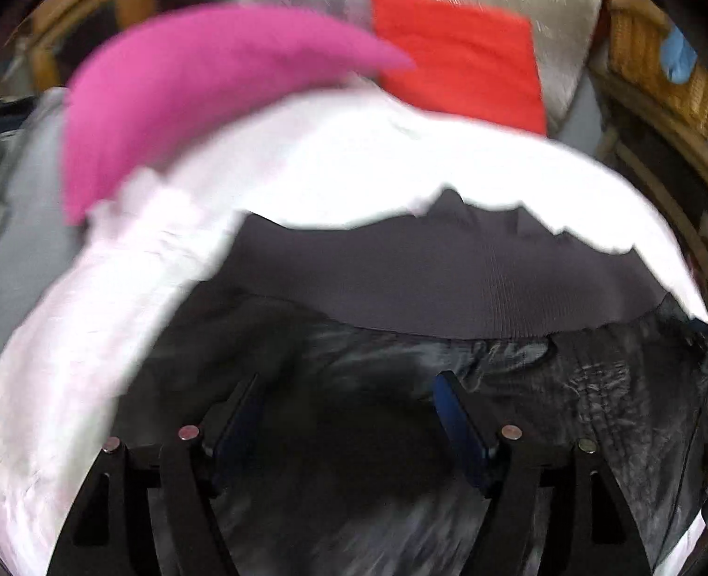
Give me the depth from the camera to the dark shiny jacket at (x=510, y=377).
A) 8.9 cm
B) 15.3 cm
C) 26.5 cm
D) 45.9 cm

B)

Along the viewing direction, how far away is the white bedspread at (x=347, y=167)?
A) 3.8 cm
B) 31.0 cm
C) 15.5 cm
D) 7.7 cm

B)

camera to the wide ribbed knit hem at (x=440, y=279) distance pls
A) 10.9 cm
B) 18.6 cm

B)

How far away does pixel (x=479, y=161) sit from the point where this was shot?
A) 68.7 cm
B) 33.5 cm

B)

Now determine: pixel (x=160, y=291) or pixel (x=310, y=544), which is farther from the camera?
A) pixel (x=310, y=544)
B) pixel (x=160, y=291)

B)

